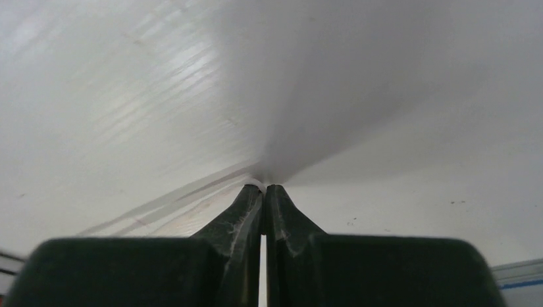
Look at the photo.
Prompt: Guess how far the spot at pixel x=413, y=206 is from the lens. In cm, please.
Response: About 18.0 cm.

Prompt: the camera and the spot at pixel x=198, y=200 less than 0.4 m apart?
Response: yes

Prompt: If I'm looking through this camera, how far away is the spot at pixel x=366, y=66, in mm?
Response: Approximately 106 mm.

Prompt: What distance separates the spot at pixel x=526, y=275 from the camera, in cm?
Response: Roughly 27.6 cm.

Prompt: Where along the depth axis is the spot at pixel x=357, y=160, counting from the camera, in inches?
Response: It's roughly 5.7 in from the lens.

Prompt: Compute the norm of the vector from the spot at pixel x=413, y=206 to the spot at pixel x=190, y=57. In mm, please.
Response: roughly 158 mm

